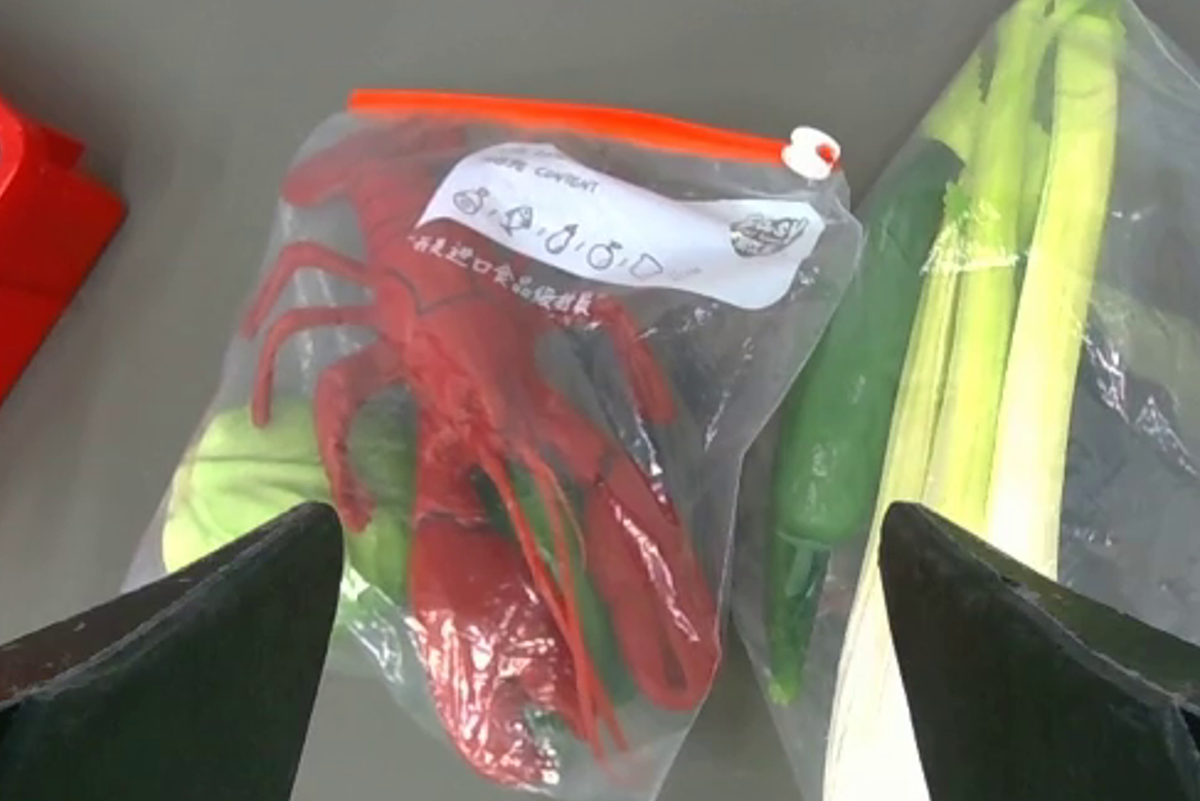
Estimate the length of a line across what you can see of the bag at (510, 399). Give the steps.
Actual size ≈ 24.3 cm
Edge pixels: (395, 694), (623, 111)
Size in the image = √((623 - 395)² + (694 - 111)²) = 626 px
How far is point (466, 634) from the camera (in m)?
0.297
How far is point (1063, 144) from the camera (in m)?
0.291
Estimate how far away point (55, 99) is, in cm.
52.6
